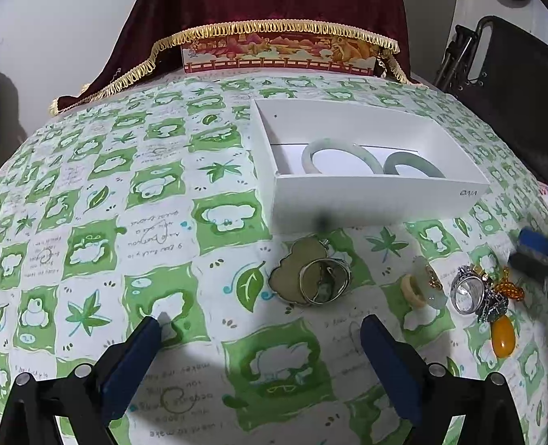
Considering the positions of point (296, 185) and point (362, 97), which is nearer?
point (296, 185)

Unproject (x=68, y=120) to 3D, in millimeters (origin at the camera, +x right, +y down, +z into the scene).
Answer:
(-320, -176, 269)

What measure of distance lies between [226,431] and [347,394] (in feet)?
0.188

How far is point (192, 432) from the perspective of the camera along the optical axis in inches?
2.87

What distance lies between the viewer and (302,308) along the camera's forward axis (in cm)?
11.9

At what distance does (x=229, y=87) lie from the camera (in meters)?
0.299

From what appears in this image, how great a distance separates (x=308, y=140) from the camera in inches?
8.18

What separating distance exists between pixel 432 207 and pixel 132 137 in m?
0.278

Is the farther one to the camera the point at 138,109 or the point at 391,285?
the point at 138,109

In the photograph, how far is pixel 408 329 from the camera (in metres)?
0.113

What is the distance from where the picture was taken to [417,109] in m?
0.336

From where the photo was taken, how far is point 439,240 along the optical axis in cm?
15.9

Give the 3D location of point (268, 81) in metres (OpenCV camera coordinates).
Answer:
(-0.005, -0.209, 0.324)

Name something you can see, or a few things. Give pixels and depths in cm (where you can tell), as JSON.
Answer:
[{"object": "white box", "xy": [373, 203], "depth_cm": 14.2}, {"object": "small cream ring", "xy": [409, 292]}, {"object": "black folded chair", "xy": [523, 107]}, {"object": "metal ring", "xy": [311, 275]}, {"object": "amber pendant", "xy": [504, 337]}]

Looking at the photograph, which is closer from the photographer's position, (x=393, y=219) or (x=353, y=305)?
(x=353, y=305)

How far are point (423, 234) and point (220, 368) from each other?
6.33 inches

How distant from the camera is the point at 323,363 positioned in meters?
0.100

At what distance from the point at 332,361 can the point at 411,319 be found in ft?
0.176
